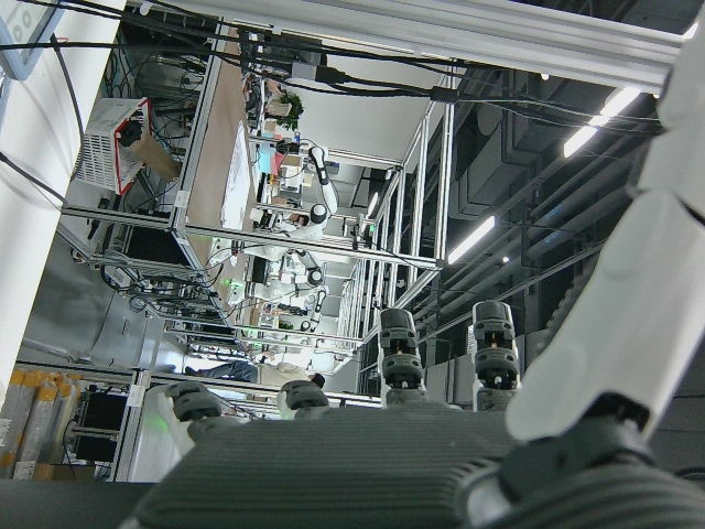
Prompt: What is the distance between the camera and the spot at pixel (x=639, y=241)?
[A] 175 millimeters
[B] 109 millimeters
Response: [B]

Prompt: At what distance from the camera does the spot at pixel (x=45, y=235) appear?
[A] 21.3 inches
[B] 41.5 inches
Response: [B]

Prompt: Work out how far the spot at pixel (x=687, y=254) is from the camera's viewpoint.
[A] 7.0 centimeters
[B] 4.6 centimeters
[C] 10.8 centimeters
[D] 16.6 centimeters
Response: [C]

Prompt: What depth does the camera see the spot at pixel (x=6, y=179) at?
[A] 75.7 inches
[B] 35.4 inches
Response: [B]

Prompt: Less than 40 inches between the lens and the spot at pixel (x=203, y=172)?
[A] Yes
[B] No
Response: [B]

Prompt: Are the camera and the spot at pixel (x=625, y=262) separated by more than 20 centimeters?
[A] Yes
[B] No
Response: [B]

